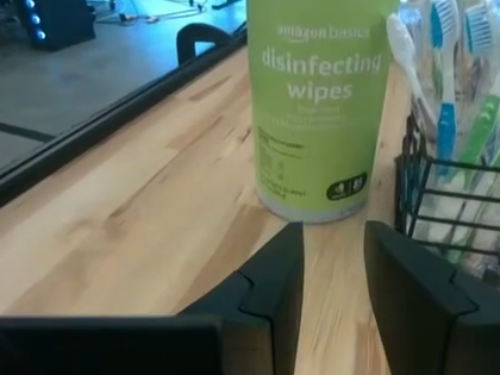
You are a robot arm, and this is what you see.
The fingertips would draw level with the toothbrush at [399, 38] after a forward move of 0.154 meters.
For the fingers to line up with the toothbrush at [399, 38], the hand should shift 0.049 meters to the right.
